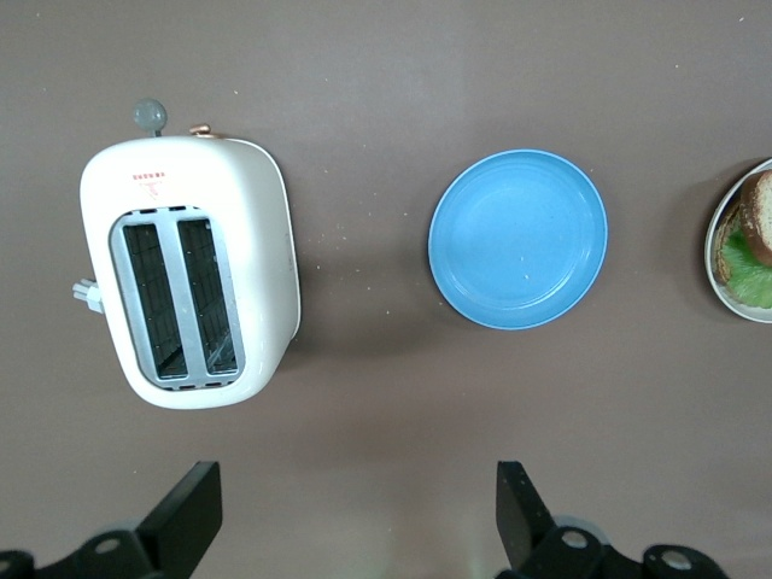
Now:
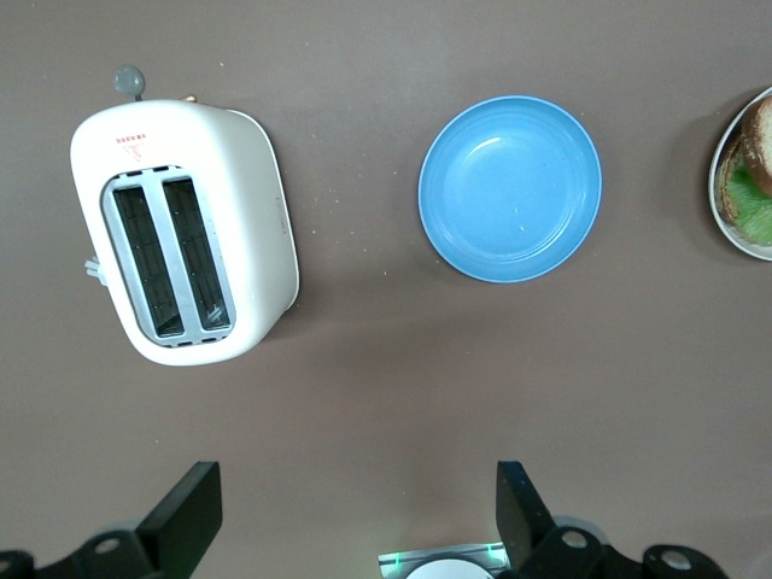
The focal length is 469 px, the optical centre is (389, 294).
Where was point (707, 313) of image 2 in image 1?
[695, 366]
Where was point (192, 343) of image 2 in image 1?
[195, 386]
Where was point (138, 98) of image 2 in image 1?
[158, 133]
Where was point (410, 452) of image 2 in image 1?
[399, 491]
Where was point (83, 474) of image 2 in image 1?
[51, 504]
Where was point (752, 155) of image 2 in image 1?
[750, 224]
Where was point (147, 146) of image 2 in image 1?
[165, 185]
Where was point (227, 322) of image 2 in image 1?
[233, 366]
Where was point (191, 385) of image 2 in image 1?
[177, 415]
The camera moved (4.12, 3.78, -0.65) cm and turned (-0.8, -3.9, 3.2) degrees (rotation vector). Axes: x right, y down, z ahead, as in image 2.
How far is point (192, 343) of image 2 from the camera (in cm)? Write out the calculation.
Match in image 1: (195, 386)
Lens distortion: small
Without the rotation = (195, 386) rotated by (0.8, 3.9, -3.2) degrees = (237, 387)
Disparity in x = 237 - 192 = 45 px
Pixels from centre = 237 - 389 = -152 px
Depth = (focal length · move right - pixels from centre · move ahead) / disparity = (469 · 4.12 - (-152) · (-0.65)) / 45 = (1932.28 - 98.8) / 45 = 1833.48 / 45 = 40.7 cm
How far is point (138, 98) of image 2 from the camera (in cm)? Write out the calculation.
Match in image 1: (158, 133)
Lens distortion: small
Without the rotation = (158, 133) rotated by (0.8, 3.9, -3.2) degrees = (187, 143)
Disparity in x = 187 - 138 = 49 px
Pixels from centre = 187 - 389 = -202 px
Depth = (focal length · move right - pixels from centre · move ahead) / disparity = (469 · 4.12 - (-202) · (-0.65)) / 49 = (1932.28 - 131.3) / 49 = 1800.98 / 49 = 36.8 cm
